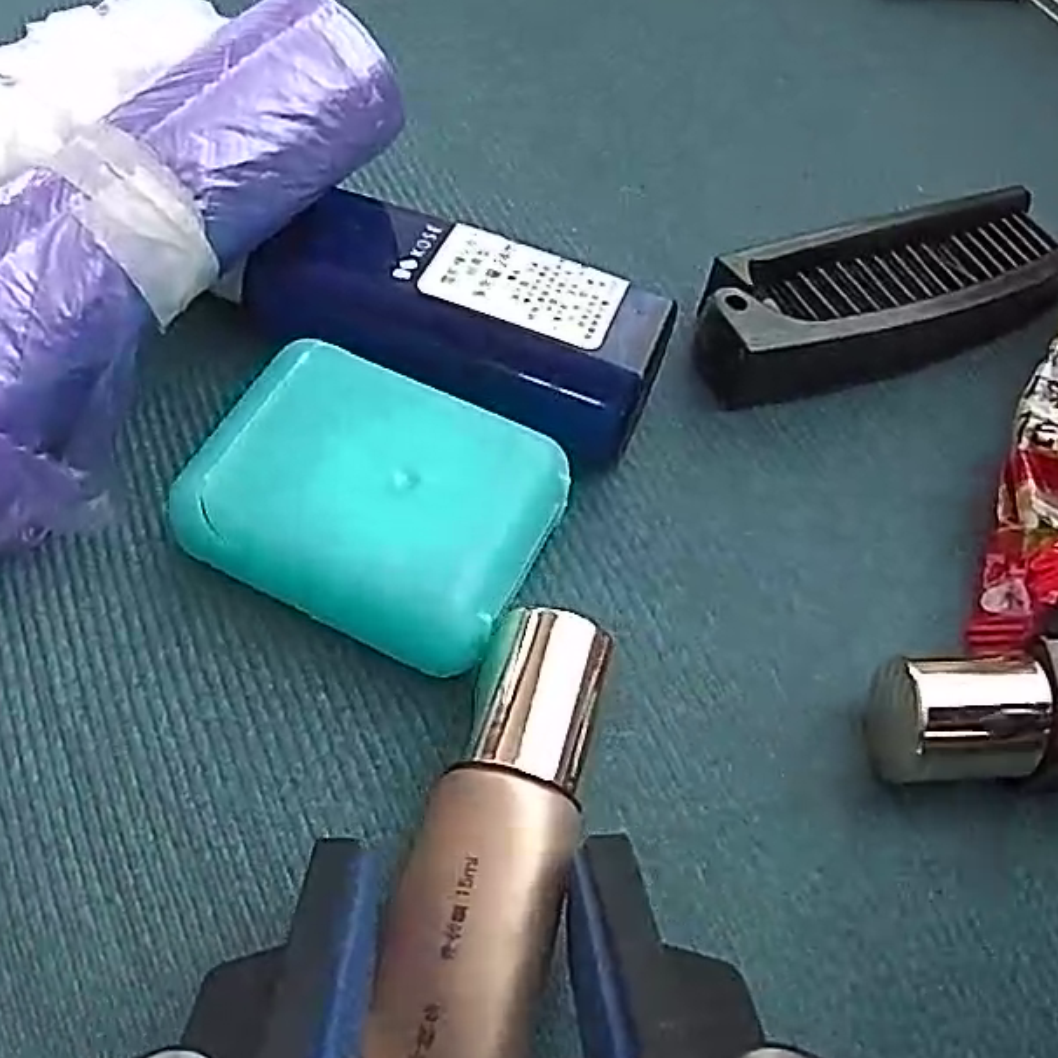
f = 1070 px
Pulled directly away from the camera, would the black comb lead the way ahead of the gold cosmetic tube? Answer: yes
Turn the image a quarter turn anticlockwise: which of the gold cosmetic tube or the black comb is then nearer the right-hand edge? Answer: the gold cosmetic tube
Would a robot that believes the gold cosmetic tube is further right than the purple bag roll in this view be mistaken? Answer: no
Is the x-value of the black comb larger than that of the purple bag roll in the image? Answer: yes
